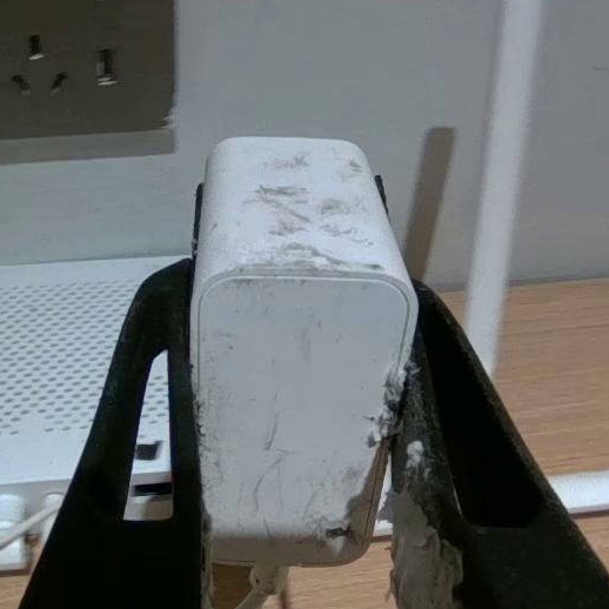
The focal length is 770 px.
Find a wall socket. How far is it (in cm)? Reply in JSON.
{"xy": [42, 8], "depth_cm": 25.8}
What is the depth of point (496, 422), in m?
0.09
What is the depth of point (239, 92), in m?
0.30
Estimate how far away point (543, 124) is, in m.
0.35
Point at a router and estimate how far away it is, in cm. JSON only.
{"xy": [31, 387], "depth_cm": 28.5}
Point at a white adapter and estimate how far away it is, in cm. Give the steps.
Position in the image: (296, 340)
Edge pixels: (192, 351), (409, 351)
Size in pixels = 409 - 192 = 217 px
Actual size ~ 2.9 cm
Depth = focal length * actual size / size in pixels = 770 * 2.9 / 217 = 10.3 cm
